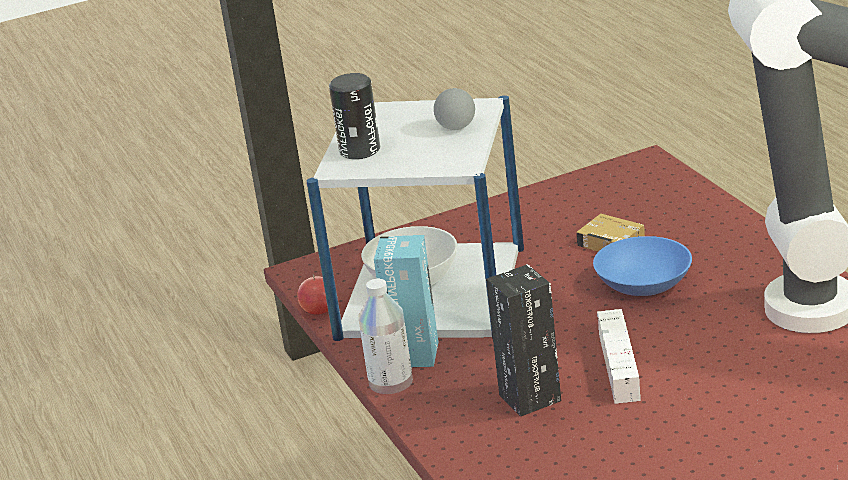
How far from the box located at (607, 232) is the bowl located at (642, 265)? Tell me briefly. 10 cm
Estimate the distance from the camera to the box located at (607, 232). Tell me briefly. Somewhere near 284 cm.
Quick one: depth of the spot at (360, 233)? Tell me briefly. 483 cm.
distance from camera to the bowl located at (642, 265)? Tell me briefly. Maybe 277 cm.
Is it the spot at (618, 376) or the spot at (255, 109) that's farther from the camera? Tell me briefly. The spot at (255, 109) is the more distant one.
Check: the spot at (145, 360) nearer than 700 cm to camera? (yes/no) Yes
